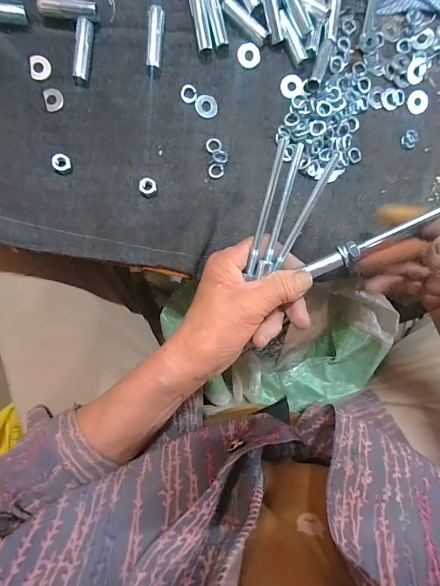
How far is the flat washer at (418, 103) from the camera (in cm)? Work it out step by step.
Edge pixels: (417, 89), (417, 115)
Physical size ≈ 2.3 cm
Size in pixels = 115 − 89 = 26 px
Focal length ≈ 300 px
Distance = focal length × physical size / size in pixels = 300 × 2.3 / 26 = 26.5 cm
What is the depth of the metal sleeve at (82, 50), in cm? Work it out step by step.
Edge pixels: (85, 17), (80, 85)
Physical size ≈ 5.4 cm
Size in pixels = √((85 − 80)² + (85 − 17)²) = 68 px
Distance = focal length × physical size / size in pixels = 300 × 5.4 / 68 = 23.8 cm
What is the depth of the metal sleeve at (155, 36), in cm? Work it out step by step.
Edge pixels: (157, 4), (154, 77)
Physical size ≈ 5.9 cm
Size in pixels = √((157 − 154)² + (77 − 4)²) = 73 px
Distance = focal length × physical size / size in pixels = 300 × 5.9 / 73 = 24.2 cm
